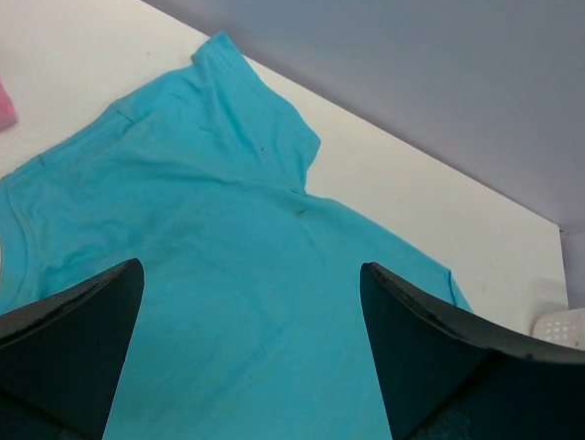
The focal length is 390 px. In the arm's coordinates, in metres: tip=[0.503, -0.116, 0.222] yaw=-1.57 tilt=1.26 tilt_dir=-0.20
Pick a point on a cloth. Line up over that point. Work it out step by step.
Cloth: at (249, 362)
Spot straight below the gripper: (131, 309)
Gap right in the image ≈ 0.109 m
Gap up in the image ≈ -0.039 m
Image right, in the arm's axes = (cos(yaw), sin(yaw)) = (cos(-1.57), sin(-1.57)) = (0.001, -1.000)
Image up, in the arm's axes = (-sin(yaw), cos(yaw)) = (1.000, 0.001)
Move = gap right · image right + gap up · image up = 0.109 · (0.001, -1.000) + (-0.039) · (1.000, 0.001) = (-0.039, -0.109) m
New position = tip + move = (0.503, -0.116) + (-0.039, -0.109) = (0.464, -0.225) m
Distance to move = √((-0.039)² + (-0.109)²) = 0.116 m
Already lined up (within 0.02 m)? 0.116 ≥ 0.02, so no
